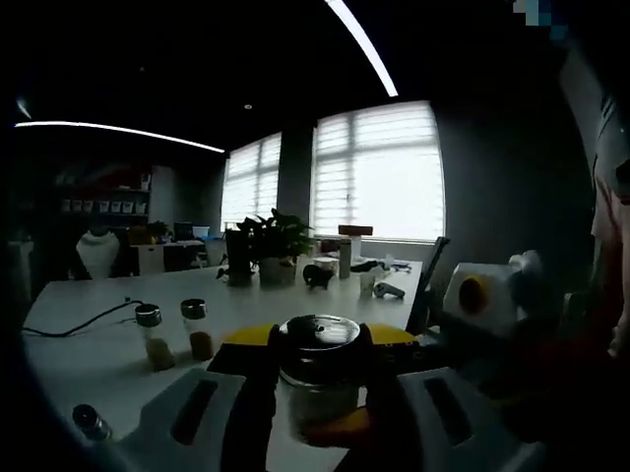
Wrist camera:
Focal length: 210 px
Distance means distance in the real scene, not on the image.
- How far off is pixel (203, 274) from pixel (323, 208)?
- roughly 1.95 meters
- How far off is pixel (381, 230) from pixel (404, 185)?
- roughly 0.59 meters
- How far off is pixel (379, 226) from pixel (151, 297)?
- roughly 2.24 meters
- Which is nearest the camera out of pixel (381, 230) and pixel (323, 208)?
- pixel (381, 230)
- In terms of depth, which comes first from the camera: pixel (440, 203) or pixel (151, 297)?
- pixel (151, 297)
- Give the depth of pixel (404, 185) relative to the camera.
- roughly 2.16 meters
- Depth check: which is nearer the camera, pixel (203, 274) or pixel (379, 226)?
- pixel (203, 274)
